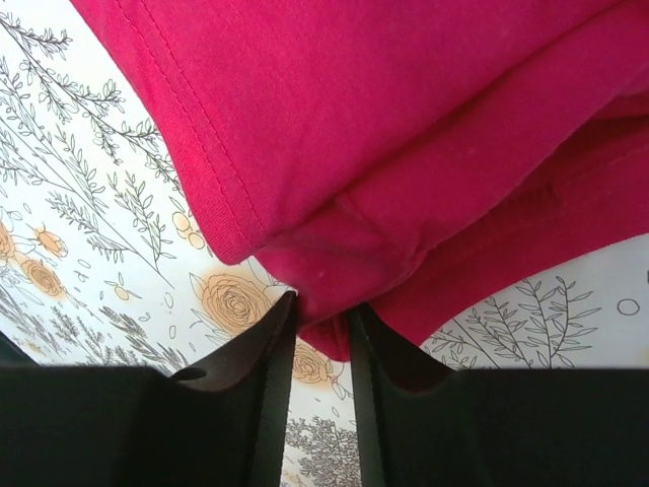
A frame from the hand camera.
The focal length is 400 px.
distance from camera to pixel (114, 277):
8.4 inches
pixel (632, 29) distance to camera:
2.8 inches
d_depth(pixel (107, 155), pixel (136, 40)):
2.5 inches
